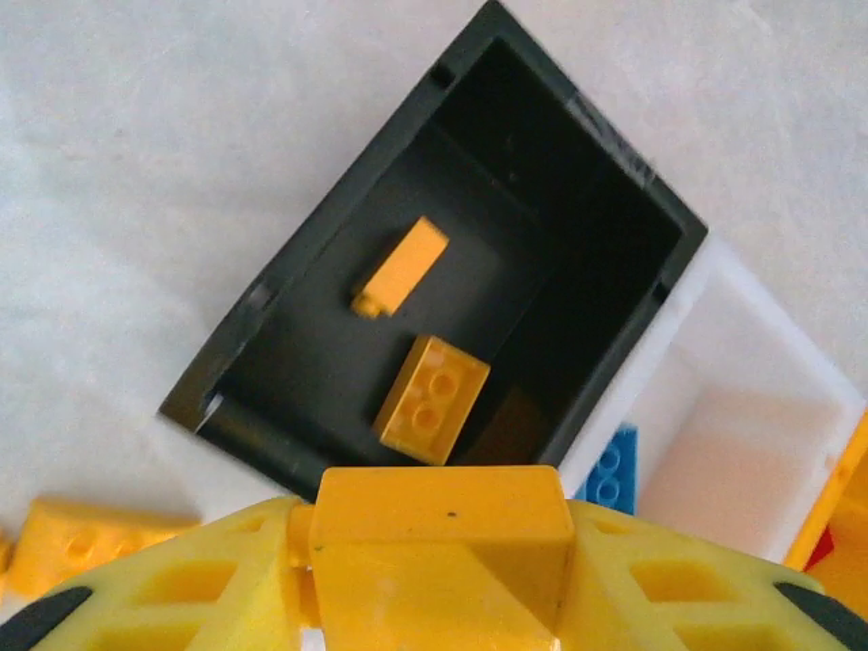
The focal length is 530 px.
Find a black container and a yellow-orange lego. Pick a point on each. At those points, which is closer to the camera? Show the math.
Black container: pixel (570, 259), depth ≈ 26.1 cm
Yellow-orange lego: pixel (434, 521), depth ≈ 7.5 cm
Depths: 7.5 < 26.1
Closer: yellow-orange lego
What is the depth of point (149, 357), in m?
0.217
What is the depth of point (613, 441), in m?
0.263
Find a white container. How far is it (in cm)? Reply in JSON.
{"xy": [760, 408], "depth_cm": 26.8}
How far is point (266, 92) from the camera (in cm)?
22.6
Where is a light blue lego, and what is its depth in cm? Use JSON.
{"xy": [613, 468], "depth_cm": 26.0}
